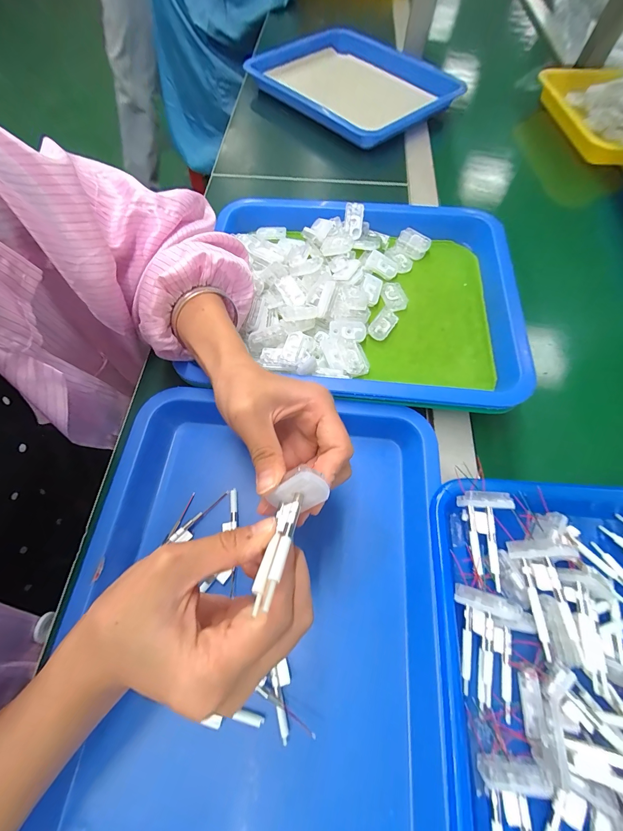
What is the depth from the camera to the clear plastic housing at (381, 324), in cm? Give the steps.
Opposite edges: (393, 311), (371, 338)
True span across the view ≈ 3.6 cm
Span in pixels = √((393 − 371)² + (338 − 311)²) = 35 px
Focal length ≈ 320 px
Distance = focal length × true span ÷ span in pixels = 320 × 3.6 ÷ 35 = 32.9 cm
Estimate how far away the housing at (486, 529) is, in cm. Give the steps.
Opposite edges: (507, 493), (498, 593)
True span across the view ≈ 7.3 cm
Span in pixels = √((507 − 498)² + (593 − 493)²) = 100 px
Distance = focal length × true span ÷ span in pixels = 320 × 7.3 ÷ 100 = 23.4 cm
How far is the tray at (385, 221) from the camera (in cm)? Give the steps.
Opposite edges: (216, 228), (507, 244)
True span across the view ≈ 31.5 cm
Span in pixels = √((507 − 216)² + (244 − 228)²) = 291 px
Distance = focal length × true span ÷ span in pixels = 320 × 31.5 ÷ 291 = 34.6 cm
